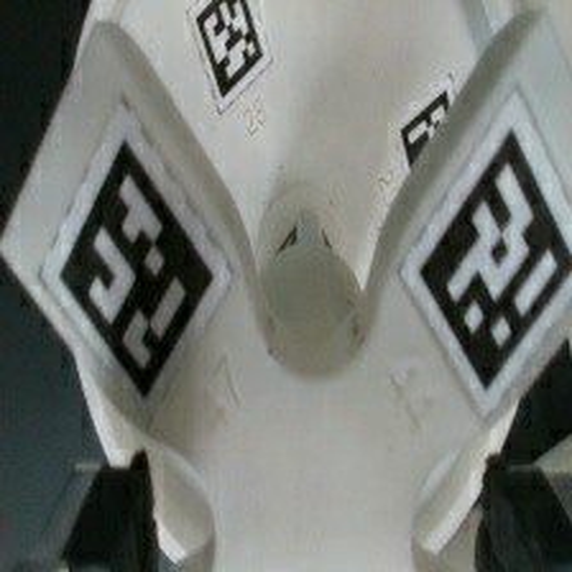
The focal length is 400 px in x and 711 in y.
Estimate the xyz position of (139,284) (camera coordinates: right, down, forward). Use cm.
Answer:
(-2.6, 0.0, 7.0)

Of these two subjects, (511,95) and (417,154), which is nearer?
(511,95)

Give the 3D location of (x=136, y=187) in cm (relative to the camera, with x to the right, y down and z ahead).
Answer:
(-2.5, -0.9, 6.6)

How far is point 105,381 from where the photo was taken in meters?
0.073

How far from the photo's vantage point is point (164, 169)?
6.6 centimetres

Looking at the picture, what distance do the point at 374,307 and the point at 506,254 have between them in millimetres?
23

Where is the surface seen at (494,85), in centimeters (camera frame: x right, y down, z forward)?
(3.2, -1.7, 6.4)

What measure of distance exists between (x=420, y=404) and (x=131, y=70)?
0.195ft

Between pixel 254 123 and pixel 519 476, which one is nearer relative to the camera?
pixel 519 476

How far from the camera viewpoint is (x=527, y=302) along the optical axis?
0.071 metres

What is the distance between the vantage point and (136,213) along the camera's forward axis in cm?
6.7

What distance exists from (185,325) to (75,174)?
0.022 meters

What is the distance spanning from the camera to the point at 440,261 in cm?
6.9

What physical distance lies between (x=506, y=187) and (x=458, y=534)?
160mm

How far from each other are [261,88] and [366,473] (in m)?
0.114

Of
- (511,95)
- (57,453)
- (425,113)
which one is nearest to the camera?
(511,95)

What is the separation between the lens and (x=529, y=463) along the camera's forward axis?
0.202m

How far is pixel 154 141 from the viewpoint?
65 millimetres

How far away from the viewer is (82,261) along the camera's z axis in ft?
0.226

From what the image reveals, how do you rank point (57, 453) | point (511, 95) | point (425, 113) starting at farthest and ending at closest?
point (57, 453), point (425, 113), point (511, 95)

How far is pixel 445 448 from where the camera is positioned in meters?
0.077

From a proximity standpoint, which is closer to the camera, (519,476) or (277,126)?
(519,476)
